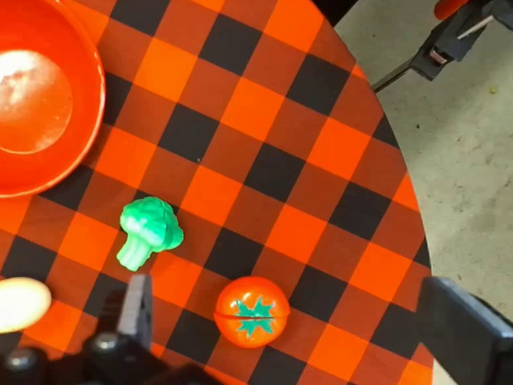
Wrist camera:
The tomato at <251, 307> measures 2.3 inches across.
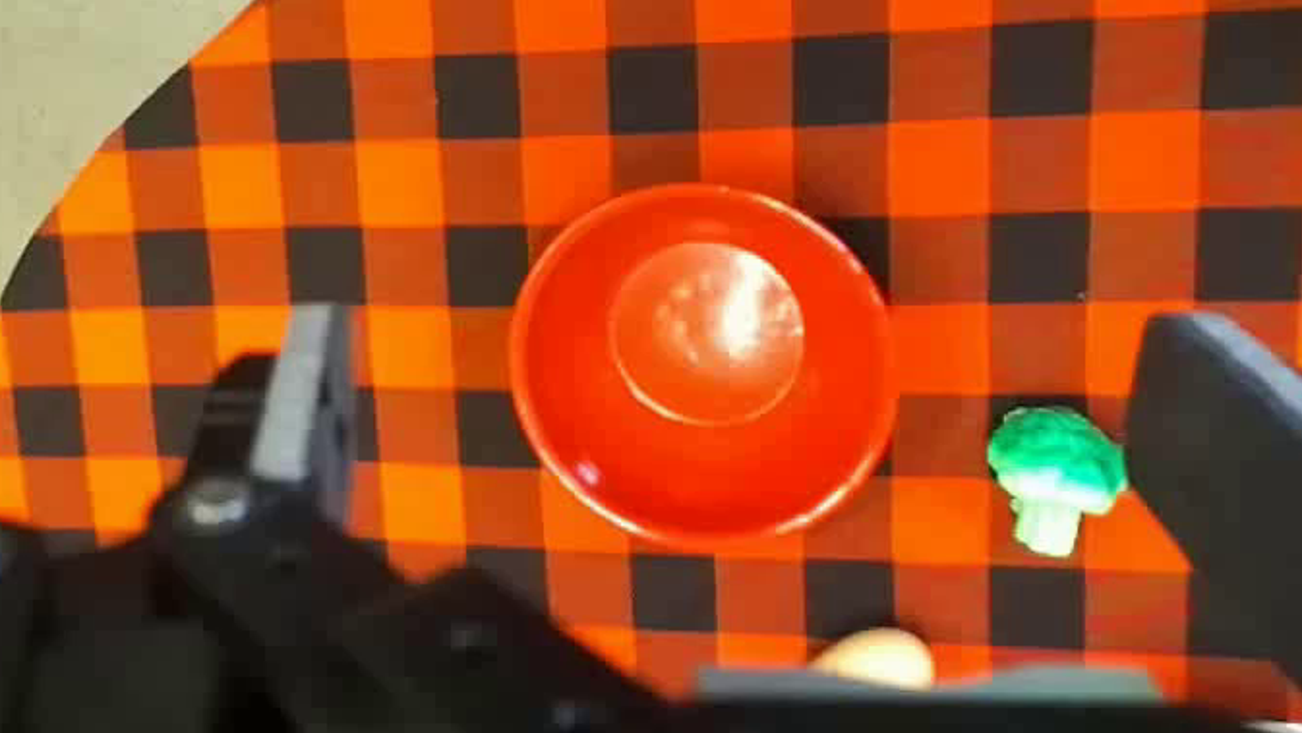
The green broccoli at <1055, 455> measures 2.0 inches across.
